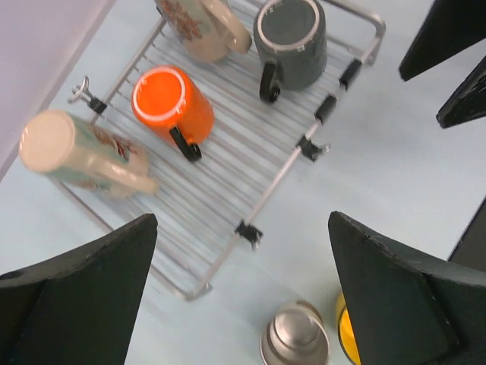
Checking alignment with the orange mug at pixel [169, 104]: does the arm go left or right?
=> left
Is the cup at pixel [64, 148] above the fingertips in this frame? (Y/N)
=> Y
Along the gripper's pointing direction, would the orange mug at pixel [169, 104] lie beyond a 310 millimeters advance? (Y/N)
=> N
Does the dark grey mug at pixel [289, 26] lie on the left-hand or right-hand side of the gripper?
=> right
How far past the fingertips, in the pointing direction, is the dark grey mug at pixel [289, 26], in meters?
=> 0.267 meters
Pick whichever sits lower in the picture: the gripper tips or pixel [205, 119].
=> the gripper tips
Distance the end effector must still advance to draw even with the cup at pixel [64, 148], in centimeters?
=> 14.6 centimeters
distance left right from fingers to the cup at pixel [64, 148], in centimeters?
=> 18.8 centimeters left
